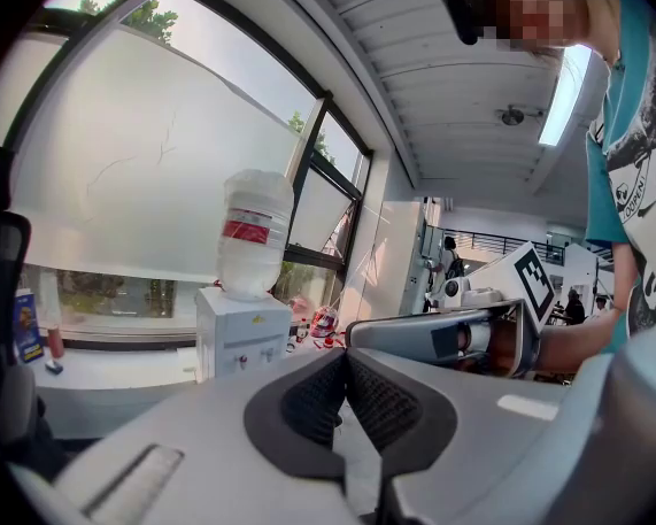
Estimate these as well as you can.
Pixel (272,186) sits 0.55 metres from the camera.
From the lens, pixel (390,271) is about 1.60 metres away.
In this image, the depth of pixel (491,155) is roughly 1.42 metres.
